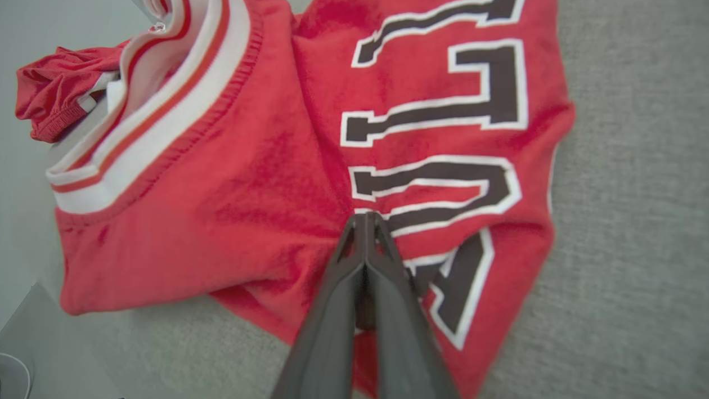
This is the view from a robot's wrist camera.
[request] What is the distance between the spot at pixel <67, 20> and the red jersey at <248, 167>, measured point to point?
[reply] 1074 mm.
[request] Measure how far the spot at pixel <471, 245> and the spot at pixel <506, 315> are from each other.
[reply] 20 mm.
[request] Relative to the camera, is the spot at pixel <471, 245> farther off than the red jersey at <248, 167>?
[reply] Nope.
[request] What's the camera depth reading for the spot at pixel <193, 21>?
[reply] 132 mm.
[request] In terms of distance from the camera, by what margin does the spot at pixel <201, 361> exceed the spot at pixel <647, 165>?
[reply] 35 mm.
